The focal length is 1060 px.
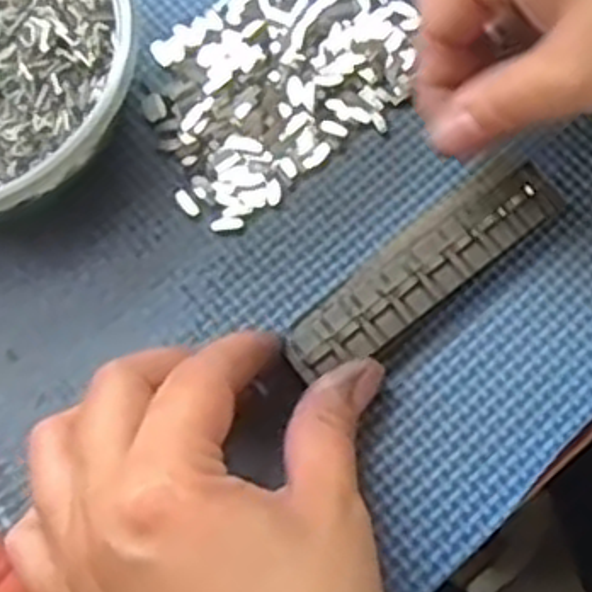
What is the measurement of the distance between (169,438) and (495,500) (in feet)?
0.349

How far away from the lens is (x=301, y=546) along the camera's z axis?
264 millimetres

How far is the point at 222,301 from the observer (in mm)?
341

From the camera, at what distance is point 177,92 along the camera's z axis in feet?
1.192

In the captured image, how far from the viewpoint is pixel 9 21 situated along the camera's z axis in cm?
35.7

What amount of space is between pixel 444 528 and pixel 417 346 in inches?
2.16

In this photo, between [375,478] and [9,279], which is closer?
[375,478]

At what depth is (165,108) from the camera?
0.364 m

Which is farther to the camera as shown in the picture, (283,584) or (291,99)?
(291,99)

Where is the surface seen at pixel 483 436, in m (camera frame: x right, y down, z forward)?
(0.058, 0.043, 0.324)

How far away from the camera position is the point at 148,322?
343mm

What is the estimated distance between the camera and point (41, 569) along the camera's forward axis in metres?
0.300

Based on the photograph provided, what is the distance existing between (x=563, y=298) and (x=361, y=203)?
7.3cm

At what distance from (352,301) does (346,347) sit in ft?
0.047

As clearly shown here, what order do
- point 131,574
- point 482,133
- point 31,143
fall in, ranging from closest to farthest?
point 131,574 → point 482,133 → point 31,143

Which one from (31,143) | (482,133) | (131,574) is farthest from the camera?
(31,143)

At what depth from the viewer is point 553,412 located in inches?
12.77

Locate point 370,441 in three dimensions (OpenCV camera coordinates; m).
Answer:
(0.022, 0.043, 0.321)

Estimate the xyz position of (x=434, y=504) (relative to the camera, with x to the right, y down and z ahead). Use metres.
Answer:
(0.041, 0.061, 0.316)

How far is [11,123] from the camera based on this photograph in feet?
1.128

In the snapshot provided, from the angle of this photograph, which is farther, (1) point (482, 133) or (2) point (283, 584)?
(1) point (482, 133)

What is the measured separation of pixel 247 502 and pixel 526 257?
12.5 cm

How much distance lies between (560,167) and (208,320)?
0.408ft
